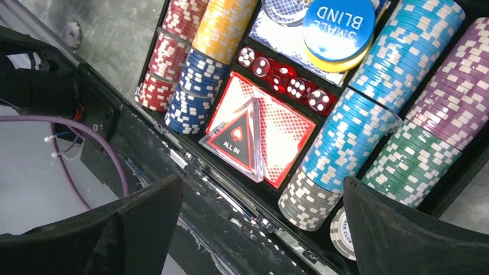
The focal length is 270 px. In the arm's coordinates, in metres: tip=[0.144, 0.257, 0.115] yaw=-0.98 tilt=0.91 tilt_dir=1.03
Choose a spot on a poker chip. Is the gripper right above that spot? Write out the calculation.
Poker chip: at (423, 24)
Going straight down, the gripper lands at: (304, 166)
Offset right in the image ≈ 0.074 m
Offset up in the image ≈ 0.087 m
Image right, in the arm's axes = (cos(yaw), sin(yaw)) = (cos(-0.98), sin(-0.98)) = (0.557, -0.830)
Image up, in the arm's axes = (-sin(yaw), cos(yaw)) = (0.830, 0.557)
Move = offset right × image right + offset up × image up = 0.074 × (0.557, -0.830) + 0.087 × (0.830, 0.557) = (0.113, -0.013) m
Goal = tip + move = (0.144, 0.257) + (0.113, -0.013) = (0.257, 0.244) m
Distance to move = √(0.113² + (-0.013)²) = 0.114 m
Lined up (within 0.02 m)? 0.114 ≥ 0.02, so no
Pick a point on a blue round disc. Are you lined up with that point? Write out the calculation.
Blue round disc: at (340, 19)
Going straight down, the gripper lands at: (304, 166)
Offset right in the image ≈ 0.024 m
Offset up in the image ≈ 0.102 m
Image right, in the arm's axes = (cos(yaw), sin(yaw)) = (cos(-0.98), sin(-0.98)) = (0.557, -0.830)
Image up, in the arm's axes = (-sin(yaw), cos(yaw)) = (0.830, 0.557)
Move = offset right × image right + offset up × image up = 0.024 × (0.557, -0.830) + 0.102 × (0.830, 0.557) = (0.098, 0.037) m
Goal = tip + move = (0.144, 0.257) + (0.098, 0.037) = (0.242, 0.294) m
Distance to move = √(0.098² + 0.037²) = 0.105 m
Lined up (within 0.02 m)? 0.105 ≥ 0.02, so no
